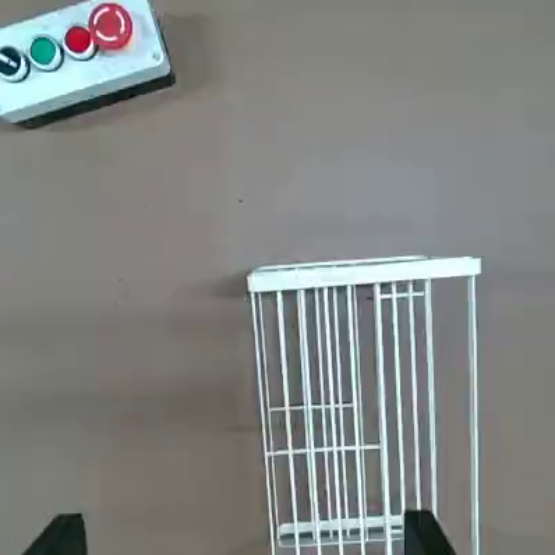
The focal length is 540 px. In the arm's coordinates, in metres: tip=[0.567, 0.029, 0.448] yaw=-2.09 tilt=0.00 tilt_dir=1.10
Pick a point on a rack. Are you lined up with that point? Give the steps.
Rack: pixel (364, 274)
Where the gripper would land: (274, 329)
Gap right in the picture: about 0.072 m
Gap up in the picture: about 0.064 m
Picture right, in the arm's axes = (cos(yaw), sin(yaw)) = (cos(-2.09), sin(-2.09)) = (-0.496, -0.868)
Picture up, in the arm's axes = (-sin(yaw), cos(yaw)) = (0.868, -0.496)
Move = gap right * picture right + gap up * picture up = 0.072 * (-0.496, -0.868) + 0.064 * (0.868, -0.496) = (0.020, -0.094) m
Target = tip + move = (0.567, 0.029) + (0.020, -0.094) = (0.587, -0.065) m
Length of the move = sqrt(0.020^2 + (-0.094)^2) = 0.096 m
Lined up (within 0.02 m)? 0.096 >= 0.02, so no
